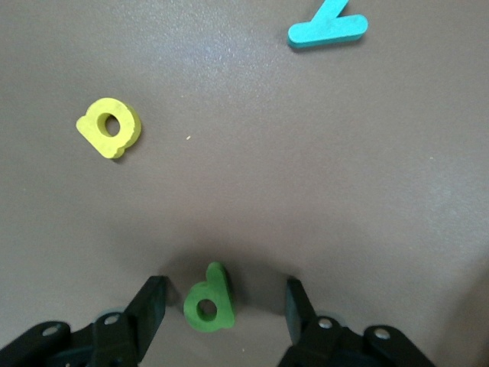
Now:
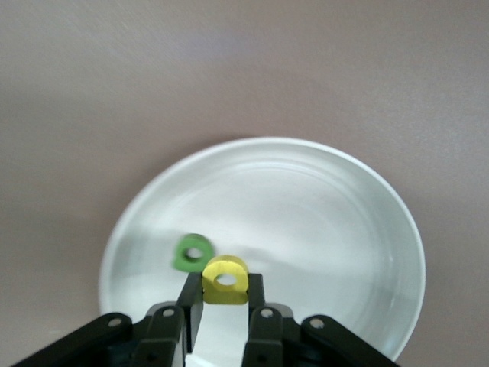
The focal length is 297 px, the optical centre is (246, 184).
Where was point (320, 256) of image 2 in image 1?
out of view
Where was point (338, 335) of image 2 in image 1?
on the gripper
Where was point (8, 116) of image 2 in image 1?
[450, 103]
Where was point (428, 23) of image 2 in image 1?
out of view
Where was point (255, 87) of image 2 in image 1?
out of view
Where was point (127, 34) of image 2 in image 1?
out of view
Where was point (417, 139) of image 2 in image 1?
out of view
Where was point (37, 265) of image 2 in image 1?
[385, 288]
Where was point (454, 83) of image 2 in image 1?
out of view
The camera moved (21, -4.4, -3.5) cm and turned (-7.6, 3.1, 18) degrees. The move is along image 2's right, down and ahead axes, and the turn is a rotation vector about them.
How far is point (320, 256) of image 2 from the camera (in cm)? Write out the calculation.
In image 1: out of view, so can't triangulate
Depth by eye ≈ 20.0 cm
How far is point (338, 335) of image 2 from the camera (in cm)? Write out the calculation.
In image 1: it moves with the camera, so can't triangulate
Depth by eye ≈ 10.3 cm
